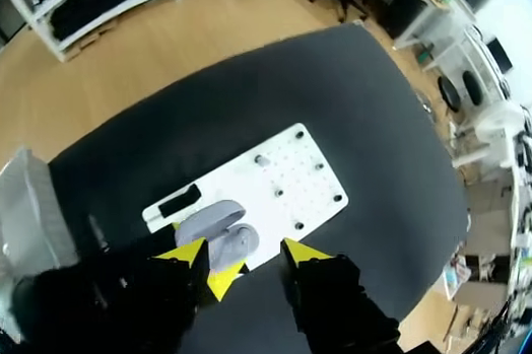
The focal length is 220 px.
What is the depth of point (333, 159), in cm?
35.3
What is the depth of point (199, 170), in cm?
32.6
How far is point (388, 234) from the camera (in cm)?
33.6
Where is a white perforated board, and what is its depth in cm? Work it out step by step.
Pixel: (291, 165)
Edge pixels: (221, 165), (272, 256)
Span in the image = √((272 - 221)² + (256 - 165)²) = 104 px
Actual span ≈ 16.0 cm
Distance = focal length · actual span / span in the image = 220 · 16.0 / 104 = 33.8 cm
